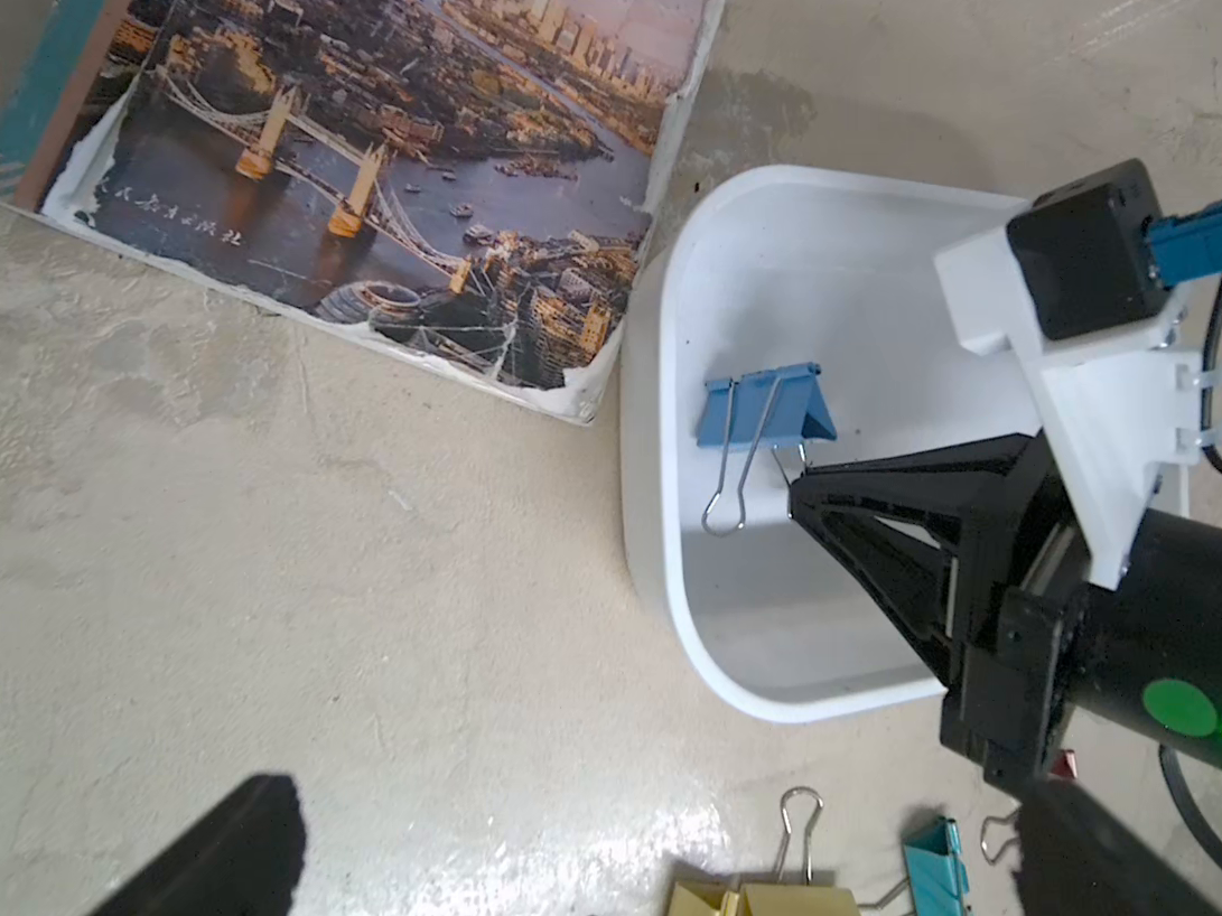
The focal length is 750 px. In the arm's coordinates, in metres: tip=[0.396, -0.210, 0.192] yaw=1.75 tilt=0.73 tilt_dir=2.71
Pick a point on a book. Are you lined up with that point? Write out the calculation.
Book: at (383, 83)
Going straight down, the gripper lands at: (430, 609)
Offset right in the image: about -0.021 m
Offset up in the image: about 0.154 m
Image right, in the arm's axes = (cos(yaw), sin(yaw)) = (cos(1.75), sin(1.75)) = (-0.178, 0.984)
Image up, in the arm's axes = (-sin(yaw), cos(yaw)) = (-0.984, -0.178)
Move = offset right * image right + offset up * image up = -0.021 * (-0.178, 0.984) + 0.154 * (-0.984, -0.178) = (-0.148, -0.048) m
New position = tip + move = (0.396, -0.210) + (-0.148, -0.048) = (0.248, -0.258) m
Distance to move = sqrt((-0.148)^2 + (-0.048)^2) = 0.156 m
Lined up (within 0.02 m)? 0.156 >= 0.02, so no
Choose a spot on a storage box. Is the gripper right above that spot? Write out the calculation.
Storage box: at (642, 494)
Going straight down, the gripper lands at: (430, 609)
Offset right in the image: about 0.058 m
Offset up in the image: about 0.034 m
Image right, in the arm's axes = (cos(yaw), sin(yaw)) = (cos(1.75), sin(1.75)) = (-0.178, 0.984)
Image up, in the arm's axes = (-sin(yaw), cos(yaw)) = (-0.984, -0.178)
Move = offset right * image right + offset up * image up = 0.058 * (-0.178, 0.984) + 0.034 * (-0.984, -0.178) = (-0.044, 0.051) m
New position = tip + move = (0.396, -0.210) + (-0.044, 0.051) = (0.352, -0.159) m
Distance to move = sqrt((-0.044)^2 + 0.051^2) = 0.067 m
Lined up (within 0.02 m)? 0.067 >= 0.02, so no
